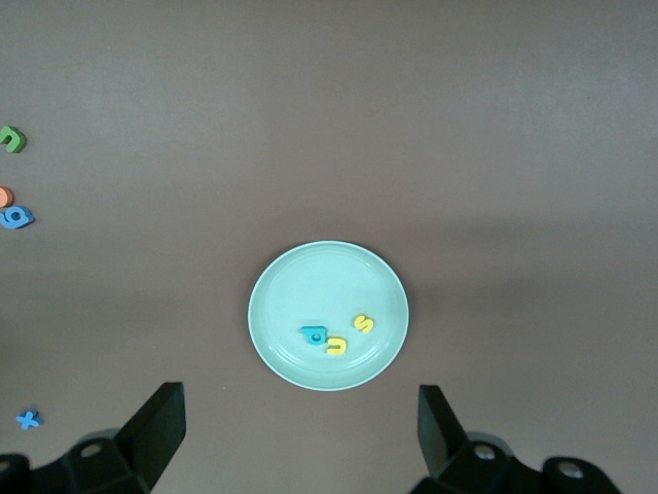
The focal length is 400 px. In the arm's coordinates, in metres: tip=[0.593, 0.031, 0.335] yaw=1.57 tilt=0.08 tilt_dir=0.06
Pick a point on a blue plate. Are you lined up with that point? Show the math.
Blue plate: at (323, 283)
Where the gripper would land: (318, 246)
Error right in the picture ≈ 0.005 m
Error up in the picture ≈ -0.052 m
Picture right, in the arm's axes = (cos(yaw), sin(yaw)) = (cos(1.57), sin(1.57)) = (0.001, 1.000)
Picture up, in the arm's axes = (-sin(yaw), cos(yaw)) = (-1.000, 0.001)
Move = error right × picture right + error up × picture up = 0.005 × (0.001, 1.000) + (-0.052) × (-1.000, 0.001) = (0.052, 0.005) m
New position = tip + move = (0.593, 0.031) + (0.052, 0.005) = (0.645, 0.036) m
Distance to move = √(0.052² + 0.005²) = 0.052 m
Lined up (within 0.02 m)? 0.052 ≥ 0.02, so no
